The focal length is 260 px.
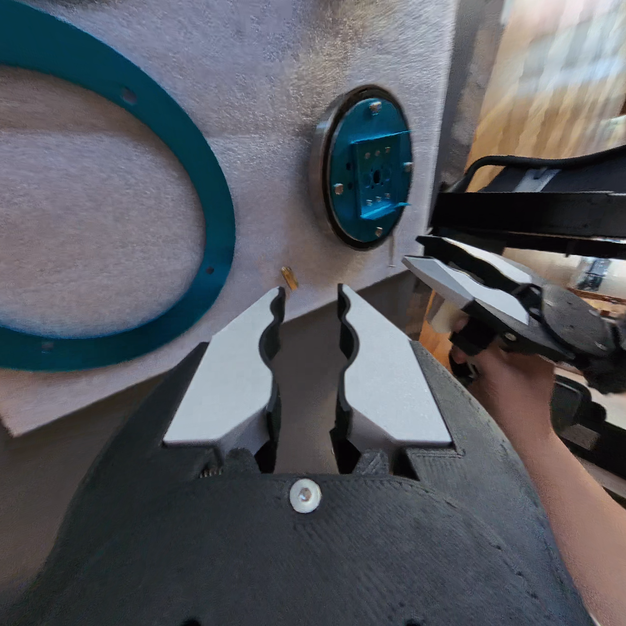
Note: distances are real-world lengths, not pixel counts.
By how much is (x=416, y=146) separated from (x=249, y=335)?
0.709 ft

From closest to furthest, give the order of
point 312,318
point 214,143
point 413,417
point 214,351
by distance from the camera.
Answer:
point 413,417
point 214,351
point 214,143
point 312,318

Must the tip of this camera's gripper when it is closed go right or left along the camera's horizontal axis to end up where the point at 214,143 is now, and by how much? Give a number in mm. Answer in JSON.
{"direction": "left", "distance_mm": 45}

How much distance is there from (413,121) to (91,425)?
28.5cm

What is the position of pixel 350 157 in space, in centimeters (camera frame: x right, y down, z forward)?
(2.1, -9.0, 15.2)

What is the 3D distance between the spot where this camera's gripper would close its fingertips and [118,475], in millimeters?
116

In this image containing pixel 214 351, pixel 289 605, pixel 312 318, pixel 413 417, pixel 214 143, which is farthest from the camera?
pixel 312 318

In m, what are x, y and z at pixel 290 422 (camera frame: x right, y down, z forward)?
(-0.020, 0.094, 0.226)

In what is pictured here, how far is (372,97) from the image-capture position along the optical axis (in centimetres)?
15.0

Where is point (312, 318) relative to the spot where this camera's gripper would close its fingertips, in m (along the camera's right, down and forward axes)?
(0.000, 0.019, 0.051)

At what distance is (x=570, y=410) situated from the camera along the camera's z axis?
2.43 m

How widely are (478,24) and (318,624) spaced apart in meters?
0.37

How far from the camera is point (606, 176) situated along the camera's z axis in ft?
2.35

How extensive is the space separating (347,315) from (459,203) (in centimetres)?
62.7

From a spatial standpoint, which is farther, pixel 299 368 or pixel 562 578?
pixel 299 368

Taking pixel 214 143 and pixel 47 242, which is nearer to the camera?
pixel 47 242

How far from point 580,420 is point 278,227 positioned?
12.701 feet

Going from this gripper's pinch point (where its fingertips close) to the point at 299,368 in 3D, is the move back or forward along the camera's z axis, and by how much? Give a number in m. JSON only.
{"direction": "forward", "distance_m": 0.059}

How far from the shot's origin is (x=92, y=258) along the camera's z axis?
0.345ft

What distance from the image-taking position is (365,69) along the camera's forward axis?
0.526ft

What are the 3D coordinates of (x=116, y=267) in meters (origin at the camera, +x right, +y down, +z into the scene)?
(-0.083, -0.019, 0.112)

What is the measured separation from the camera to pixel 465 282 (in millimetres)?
206

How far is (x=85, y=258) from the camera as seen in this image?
4.09 inches

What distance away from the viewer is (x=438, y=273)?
213 mm

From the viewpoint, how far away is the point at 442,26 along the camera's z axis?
192 millimetres

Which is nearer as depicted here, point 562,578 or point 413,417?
point 562,578

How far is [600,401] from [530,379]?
6.67 meters
